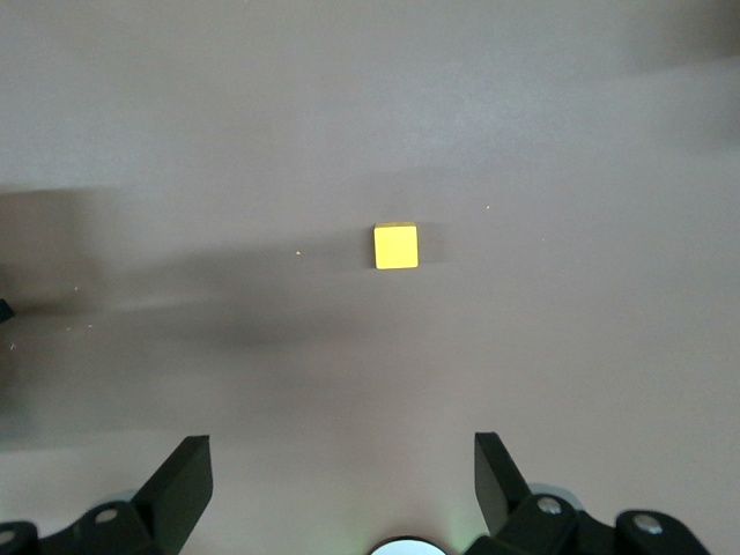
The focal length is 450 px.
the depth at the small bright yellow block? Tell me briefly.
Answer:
Estimated at 526mm.
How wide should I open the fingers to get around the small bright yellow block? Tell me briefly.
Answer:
Looks like 49mm.
